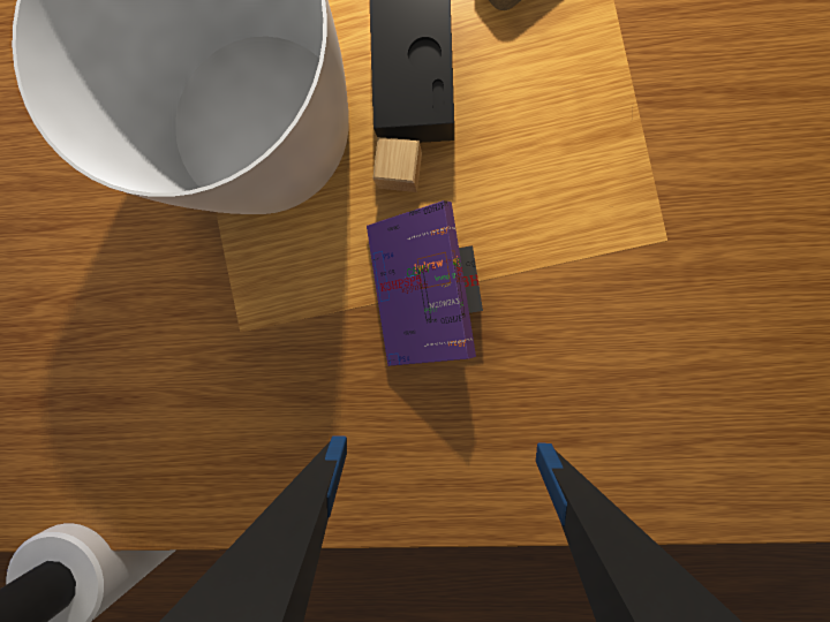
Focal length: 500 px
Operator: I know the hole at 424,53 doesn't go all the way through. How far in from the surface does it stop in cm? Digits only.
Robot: 0.4
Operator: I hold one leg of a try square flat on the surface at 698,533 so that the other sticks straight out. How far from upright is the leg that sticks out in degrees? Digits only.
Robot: 0
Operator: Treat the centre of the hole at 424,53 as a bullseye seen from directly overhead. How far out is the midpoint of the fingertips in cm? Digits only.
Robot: 24.6
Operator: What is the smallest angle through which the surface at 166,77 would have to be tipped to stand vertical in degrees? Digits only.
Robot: 11
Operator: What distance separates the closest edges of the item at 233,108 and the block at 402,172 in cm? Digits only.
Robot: 2.6
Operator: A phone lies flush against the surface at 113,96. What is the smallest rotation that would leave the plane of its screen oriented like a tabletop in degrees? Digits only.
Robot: 82
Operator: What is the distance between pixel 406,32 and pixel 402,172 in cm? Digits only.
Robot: 10.7
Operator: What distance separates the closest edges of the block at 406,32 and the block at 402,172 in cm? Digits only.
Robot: 0.5
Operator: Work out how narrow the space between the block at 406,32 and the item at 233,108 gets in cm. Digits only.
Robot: 1.9
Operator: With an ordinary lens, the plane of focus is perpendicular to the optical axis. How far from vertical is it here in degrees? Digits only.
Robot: 85
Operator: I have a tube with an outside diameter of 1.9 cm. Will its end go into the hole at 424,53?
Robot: yes
